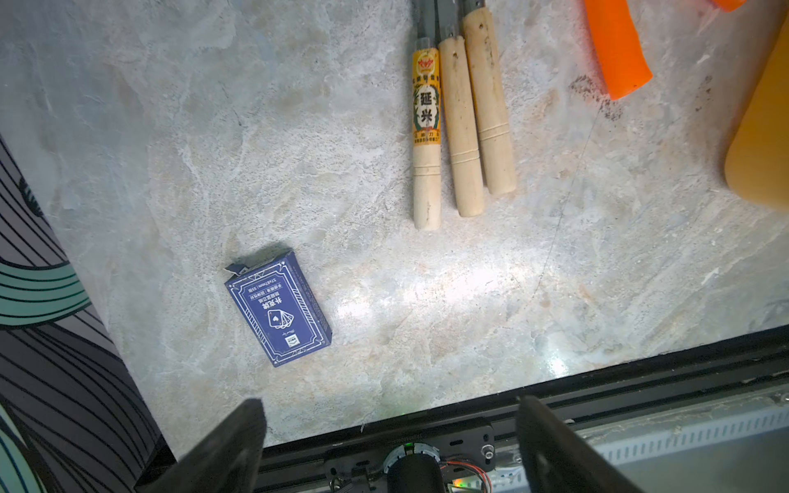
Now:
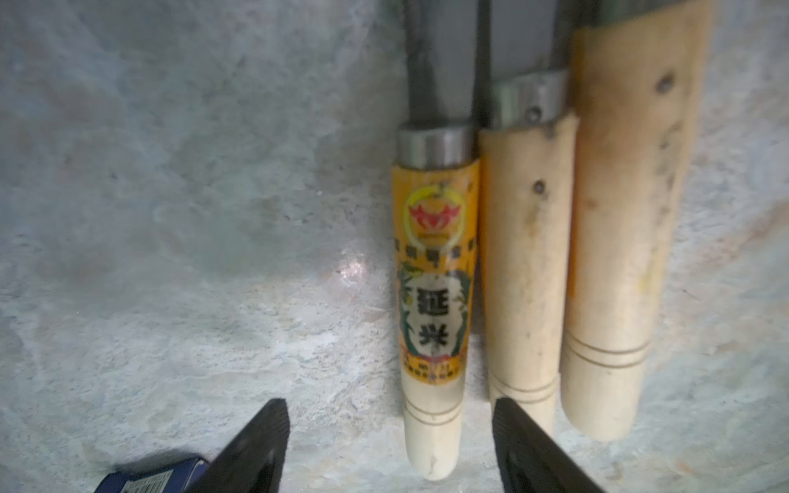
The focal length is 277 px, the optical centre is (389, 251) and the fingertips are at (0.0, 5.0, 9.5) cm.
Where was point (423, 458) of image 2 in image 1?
[422, 206]
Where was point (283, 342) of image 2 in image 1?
[358, 152]
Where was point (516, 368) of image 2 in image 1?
[458, 139]
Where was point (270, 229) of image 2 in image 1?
[365, 88]
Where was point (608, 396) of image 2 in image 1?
[497, 154]
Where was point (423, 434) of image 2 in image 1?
[423, 185]
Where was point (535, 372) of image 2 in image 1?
[466, 140]
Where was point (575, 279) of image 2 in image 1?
[475, 98]
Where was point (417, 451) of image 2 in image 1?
[420, 203]
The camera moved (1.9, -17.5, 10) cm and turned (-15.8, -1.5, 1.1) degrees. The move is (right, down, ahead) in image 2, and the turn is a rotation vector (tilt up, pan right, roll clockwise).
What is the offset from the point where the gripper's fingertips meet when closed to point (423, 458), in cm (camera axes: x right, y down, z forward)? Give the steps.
Same point in image 1: (422, 206)
Lens distortion: small
Without the rotation = (422, 206) rotated by (15.8, 1.5, -1.1) degrees = (431, 121)
Shift in y = 121 - 458 = -337 px
Pixels from centre = 121 - 251 = -130 px
Depth = (focal length · move down - pixels from centre · move ahead) / shift = (277 · (-17.5) - (-130) · 10) / (-337) = (-4847.5 - (-1300)) / (-337) = -3547.5 / (-337) = 10.5 cm
Right of the camera ≈ 1.3 cm
Down from the camera ≈ 7.3 cm
Offset = (right, down, depth) - fingertips = (1.3, 7.3, 10.5) - (0.0, 5.0, 9.5) = (1.3, 2.3, 1.0) cm
Is that point where the fingertips would close? no
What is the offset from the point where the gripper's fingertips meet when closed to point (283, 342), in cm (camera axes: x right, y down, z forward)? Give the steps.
Same point in image 1: (358, 152)
Lens distortion: small
Without the rotation = (358, 152) rotated by (15.8, 1.5, -1.1) degrees = (358, 55)
Shift in y = 55 - 342 = -287 px
Pixels from centre = 55 - 251 = -196 px
Depth = (focal length · move down - pixels from centre · move ahead) / shift = (277 · (-17.5) - (-196) · 10) / (-287) = (-4847.5 - (-1960)) / (-287) = -2887.5 / (-287) = 10.1 cm
Right of the camera ≈ -3.9 cm
Down from the camera ≈ 3.1 cm
Offset = (right, down, depth) - fingertips = (-3.9, 3.1, 10.1) - (0.0, 5.0, 9.5) = (-3.9, -1.9, 0.6) cm
Is that point where the fingertips would close? maybe
